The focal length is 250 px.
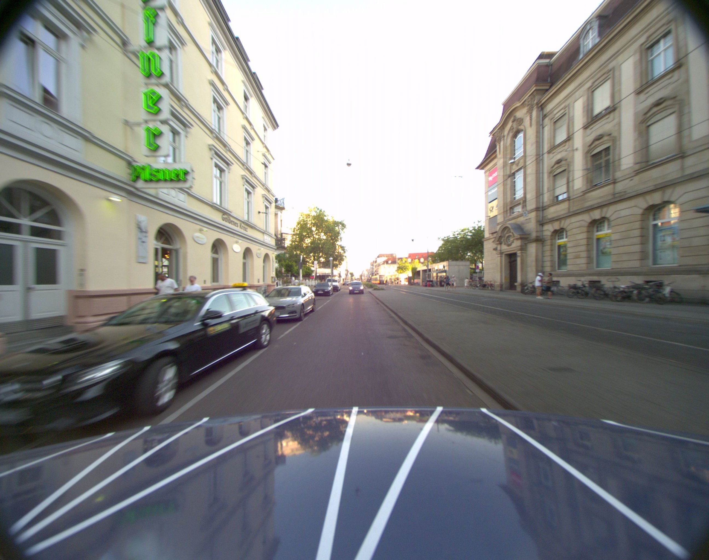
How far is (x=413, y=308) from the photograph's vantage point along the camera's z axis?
12806 millimetres

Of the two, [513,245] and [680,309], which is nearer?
[680,309]

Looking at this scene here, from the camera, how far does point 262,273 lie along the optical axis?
1936 centimetres

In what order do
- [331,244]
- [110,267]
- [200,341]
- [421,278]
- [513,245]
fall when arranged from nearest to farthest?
[200,341], [110,267], [513,245], [331,244], [421,278]

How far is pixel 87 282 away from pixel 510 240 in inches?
1209

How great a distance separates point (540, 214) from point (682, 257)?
10.7m

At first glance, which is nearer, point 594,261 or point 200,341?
point 200,341

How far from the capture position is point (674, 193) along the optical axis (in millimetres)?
13105

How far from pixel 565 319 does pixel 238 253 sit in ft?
54.8

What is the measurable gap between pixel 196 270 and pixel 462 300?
53.3ft

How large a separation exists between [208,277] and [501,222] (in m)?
28.8

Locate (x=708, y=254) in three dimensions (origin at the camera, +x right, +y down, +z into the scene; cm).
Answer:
(1676, -133, 1183)

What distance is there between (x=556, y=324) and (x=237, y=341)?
33.1 ft

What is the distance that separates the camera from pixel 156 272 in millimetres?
9742

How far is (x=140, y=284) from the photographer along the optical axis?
27.9ft

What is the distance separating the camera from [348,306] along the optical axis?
16.2 metres

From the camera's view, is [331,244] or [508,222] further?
[331,244]

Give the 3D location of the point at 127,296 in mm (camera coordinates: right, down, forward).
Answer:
(-7201, 430, 7860)

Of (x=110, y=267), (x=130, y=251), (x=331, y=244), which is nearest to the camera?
(x=110, y=267)

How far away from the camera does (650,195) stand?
14.1 m

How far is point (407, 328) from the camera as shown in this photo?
814cm

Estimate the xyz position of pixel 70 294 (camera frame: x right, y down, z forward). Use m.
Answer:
(-7.58, 0.30, 6.61)

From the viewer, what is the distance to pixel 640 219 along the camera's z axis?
48.4 ft
